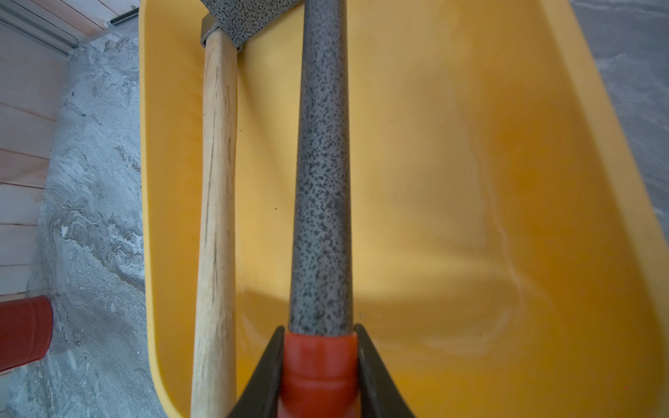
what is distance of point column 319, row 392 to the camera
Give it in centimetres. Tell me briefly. Estimated at 6.0 centimetres.
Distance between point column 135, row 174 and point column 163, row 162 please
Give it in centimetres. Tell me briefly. Close to 17.6 centimetres.
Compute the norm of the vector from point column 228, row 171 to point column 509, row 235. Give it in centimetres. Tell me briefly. Estimated: 17.9 centimetres.
